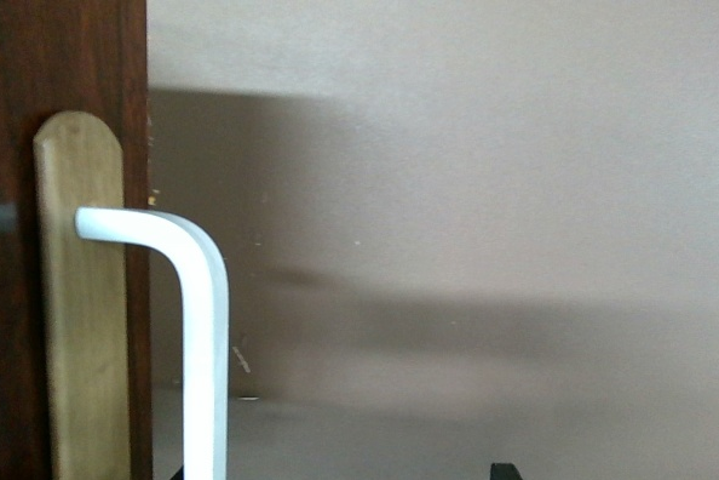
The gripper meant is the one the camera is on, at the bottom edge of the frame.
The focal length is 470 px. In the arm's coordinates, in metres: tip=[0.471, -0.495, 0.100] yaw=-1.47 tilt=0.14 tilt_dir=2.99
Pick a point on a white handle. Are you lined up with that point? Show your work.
White handle: pixel (173, 235)
Going straight down, the gripper lands at: (371, 361)
Gap right in the image ~ -0.035 m
Gap up in the image ~ 0.087 m
Image right, in the arm's axes = (cos(yaw), sin(yaw)) = (cos(-1.47), sin(-1.47)) = (0.101, -0.995)
Image up, in the arm's axes = (-sin(yaw), cos(yaw)) = (0.995, 0.101)
Move = gap right * image right + gap up * image up = -0.035 * (0.101, -0.995) + 0.087 * (0.995, 0.101) = (0.083, 0.044) m
New position = tip + move = (0.471, -0.495) + (0.083, 0.044) = (0.554, -0.451) m
Length of the move = sqrt(0.083**2 + 0.044**2) = 0.094 m
Lined up (within 0.02 m)? 0.094 >= 0.02, so no
